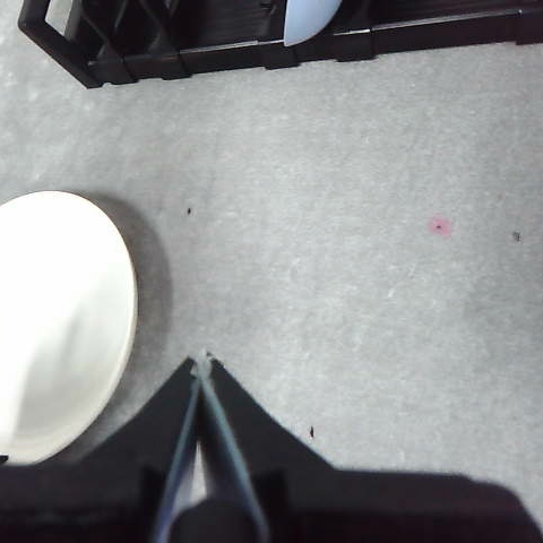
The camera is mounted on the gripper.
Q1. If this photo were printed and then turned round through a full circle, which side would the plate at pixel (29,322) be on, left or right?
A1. left

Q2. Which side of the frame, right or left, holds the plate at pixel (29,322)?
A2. left

